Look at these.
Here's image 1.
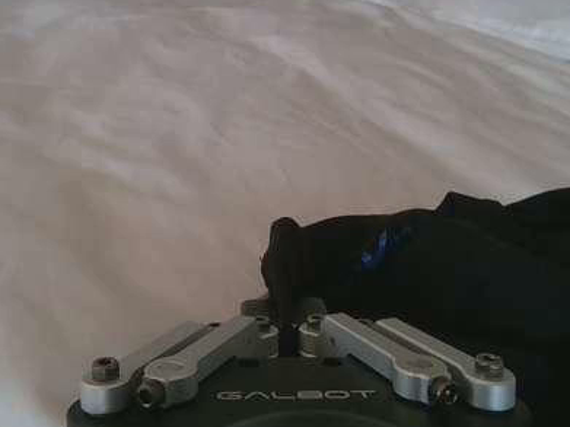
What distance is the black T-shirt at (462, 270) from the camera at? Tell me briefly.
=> Close to 0.257 m.
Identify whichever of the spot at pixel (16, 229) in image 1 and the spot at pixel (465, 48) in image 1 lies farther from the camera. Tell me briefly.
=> the spot at pixel (465, 48) in image 1
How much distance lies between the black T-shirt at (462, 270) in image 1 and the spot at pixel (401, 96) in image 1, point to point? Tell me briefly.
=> Looks like 0.378 m.
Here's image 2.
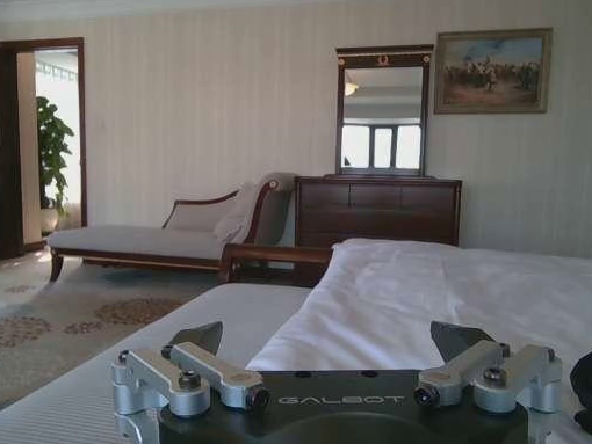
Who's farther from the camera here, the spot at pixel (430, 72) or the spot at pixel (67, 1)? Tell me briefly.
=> The spot at pixel (67, 1) is farther.
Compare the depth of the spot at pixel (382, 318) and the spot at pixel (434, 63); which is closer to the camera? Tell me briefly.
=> The spot at pixel (382, 318) is the nearer one.
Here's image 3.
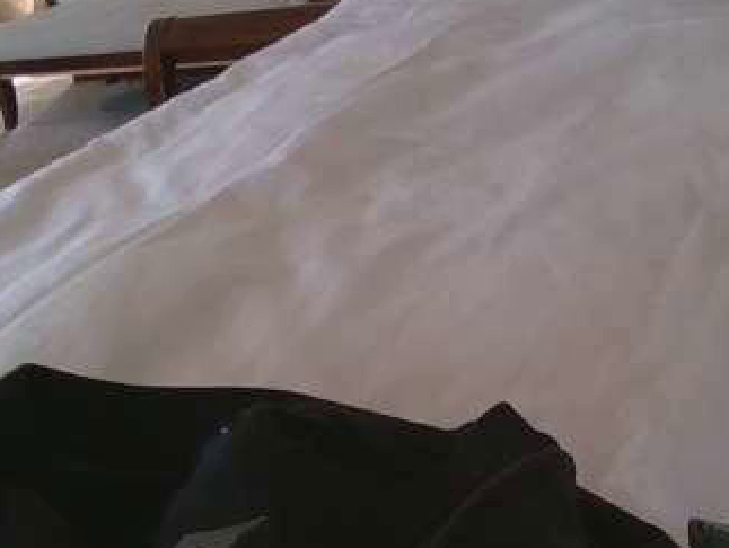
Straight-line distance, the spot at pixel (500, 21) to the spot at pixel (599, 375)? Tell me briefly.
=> Best guess: 0.654 m.
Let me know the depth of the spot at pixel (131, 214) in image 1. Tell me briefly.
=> It's about 0.345 m away.
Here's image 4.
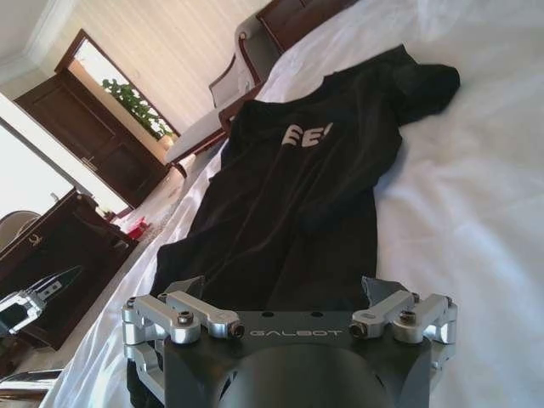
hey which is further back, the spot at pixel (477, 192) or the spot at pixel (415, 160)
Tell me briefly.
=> The more distant is the spot at pixel (415, 160).
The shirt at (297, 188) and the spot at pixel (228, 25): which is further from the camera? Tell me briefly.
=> The more distant is the spot at pixel (228, 25).
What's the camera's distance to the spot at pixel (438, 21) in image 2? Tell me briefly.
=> Its depth is about 3.427 m.
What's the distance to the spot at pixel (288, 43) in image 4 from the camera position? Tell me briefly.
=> Around 3.008 m.
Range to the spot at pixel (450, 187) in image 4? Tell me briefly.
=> Around 0.305 m.
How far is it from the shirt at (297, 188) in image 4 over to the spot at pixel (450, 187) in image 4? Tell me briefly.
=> It's about 0.223 m.
